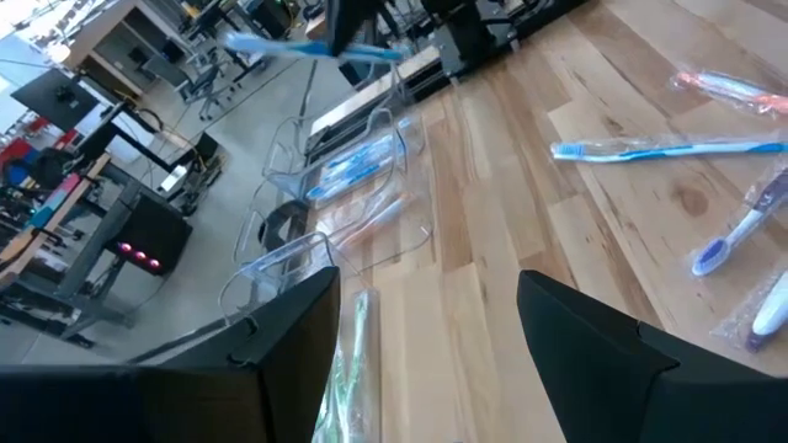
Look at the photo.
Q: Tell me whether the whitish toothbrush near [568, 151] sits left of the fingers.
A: no
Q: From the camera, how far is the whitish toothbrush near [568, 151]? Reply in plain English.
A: About 43.9 cm from the camera.
